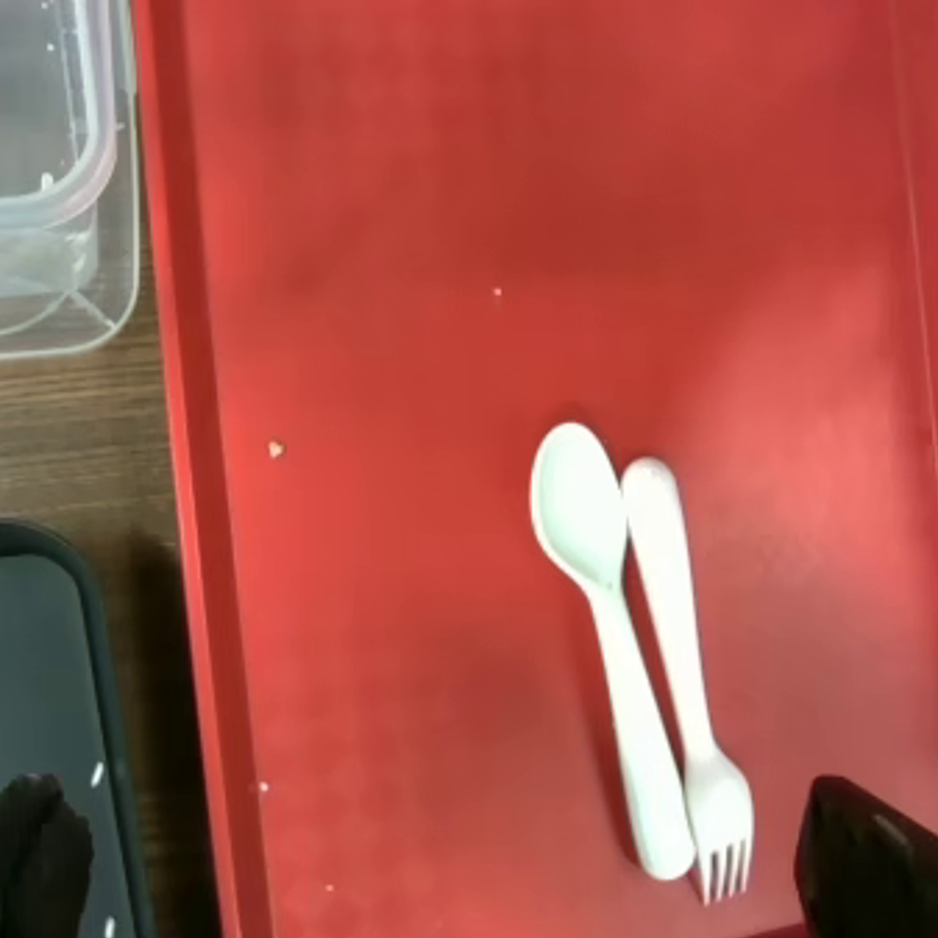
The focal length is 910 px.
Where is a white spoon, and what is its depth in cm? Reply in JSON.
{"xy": [574, 491], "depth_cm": 29.7}
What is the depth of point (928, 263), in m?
0.347
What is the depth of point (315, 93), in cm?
28.6
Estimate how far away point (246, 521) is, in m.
0.277
